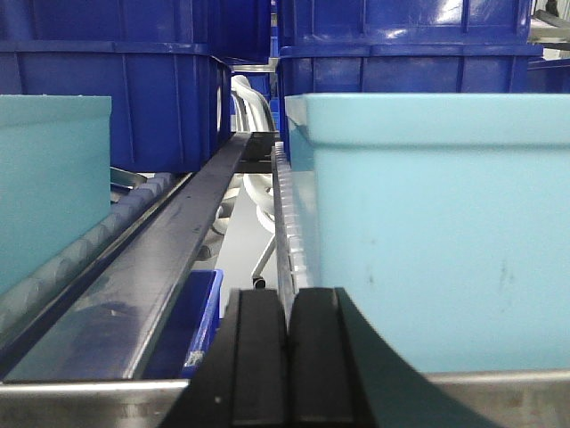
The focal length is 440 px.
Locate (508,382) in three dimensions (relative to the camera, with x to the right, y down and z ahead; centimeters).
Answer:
(10.5, 8.6, 20.9)

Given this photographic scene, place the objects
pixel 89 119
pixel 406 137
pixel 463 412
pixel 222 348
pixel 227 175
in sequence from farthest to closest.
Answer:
pixel 227 175 > pixel 89 119 > pixel 406 137 > pixel 222 348 > pixel 463 412

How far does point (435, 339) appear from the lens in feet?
0.74

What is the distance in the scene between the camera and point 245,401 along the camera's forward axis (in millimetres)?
75

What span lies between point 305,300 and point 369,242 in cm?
10.4

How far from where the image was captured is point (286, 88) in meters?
0.60

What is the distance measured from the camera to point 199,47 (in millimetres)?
560

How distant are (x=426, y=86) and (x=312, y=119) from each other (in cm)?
46.8

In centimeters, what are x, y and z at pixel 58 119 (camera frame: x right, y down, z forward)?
(-15.8, -5.6, 31.0)

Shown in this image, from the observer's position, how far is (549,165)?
0.17 metres

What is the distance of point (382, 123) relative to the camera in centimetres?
17.4

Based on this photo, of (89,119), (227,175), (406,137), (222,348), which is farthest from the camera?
(227,175)

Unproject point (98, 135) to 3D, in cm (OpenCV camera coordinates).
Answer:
(-15.8, -5.5, 37.9)

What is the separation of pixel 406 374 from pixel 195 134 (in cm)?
54.2

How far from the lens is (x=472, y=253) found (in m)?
0.20

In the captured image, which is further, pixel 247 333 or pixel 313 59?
pixel 313 59

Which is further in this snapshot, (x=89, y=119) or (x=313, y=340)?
(x=89, y=119)

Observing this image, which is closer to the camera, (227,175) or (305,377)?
(305,377)

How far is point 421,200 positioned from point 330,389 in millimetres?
129

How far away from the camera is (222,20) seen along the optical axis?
746 mm

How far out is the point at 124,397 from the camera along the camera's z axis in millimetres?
188

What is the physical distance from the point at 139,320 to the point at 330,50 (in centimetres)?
46.9

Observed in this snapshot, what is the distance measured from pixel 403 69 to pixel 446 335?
17.73 inches
